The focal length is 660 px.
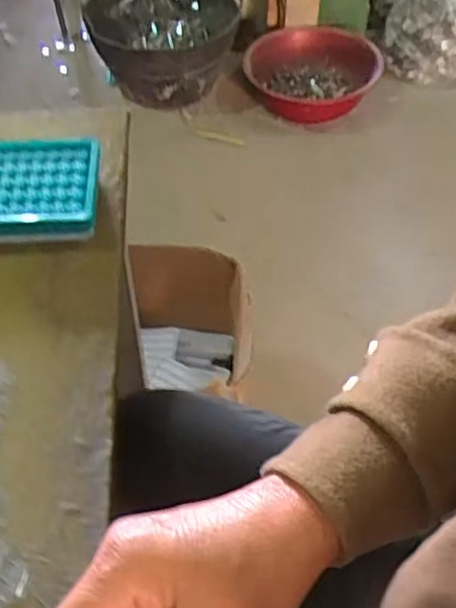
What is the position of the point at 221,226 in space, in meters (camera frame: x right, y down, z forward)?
(-0.016, -0.176, 1.527)

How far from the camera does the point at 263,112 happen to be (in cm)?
181.7

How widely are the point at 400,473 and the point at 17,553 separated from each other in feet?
0.677

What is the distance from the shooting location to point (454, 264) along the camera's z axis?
1.675 metres

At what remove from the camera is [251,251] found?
1501 mm

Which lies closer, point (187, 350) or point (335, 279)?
point (187, 350)

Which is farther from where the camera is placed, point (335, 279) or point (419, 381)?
point (335, 279)

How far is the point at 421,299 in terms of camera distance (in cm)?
162.6

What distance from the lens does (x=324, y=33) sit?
186.0 centimetres

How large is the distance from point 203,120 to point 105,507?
1530 millimetres

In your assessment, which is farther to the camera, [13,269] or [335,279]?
[335,279]

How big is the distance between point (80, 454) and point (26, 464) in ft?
0.105

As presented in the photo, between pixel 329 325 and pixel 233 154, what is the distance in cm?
51.9

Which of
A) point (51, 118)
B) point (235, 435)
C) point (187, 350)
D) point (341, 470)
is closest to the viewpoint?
point (341, 470)

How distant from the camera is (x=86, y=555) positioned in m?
0.343

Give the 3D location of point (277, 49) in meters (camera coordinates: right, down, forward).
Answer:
(0.129, -0.676, 1.821)

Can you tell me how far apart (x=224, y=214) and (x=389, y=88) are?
64.0 centimetres

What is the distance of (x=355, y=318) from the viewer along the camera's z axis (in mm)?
1514

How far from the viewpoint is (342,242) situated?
5.145 ft

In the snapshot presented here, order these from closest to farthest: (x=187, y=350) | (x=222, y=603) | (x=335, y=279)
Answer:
(x=222, y=603) → (x=187, y=350) → (x=335, y=279)

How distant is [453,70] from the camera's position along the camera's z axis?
1.854m

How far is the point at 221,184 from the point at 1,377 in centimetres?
125.4

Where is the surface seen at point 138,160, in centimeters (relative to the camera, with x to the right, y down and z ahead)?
(-20.9, -33.5, 155.4)
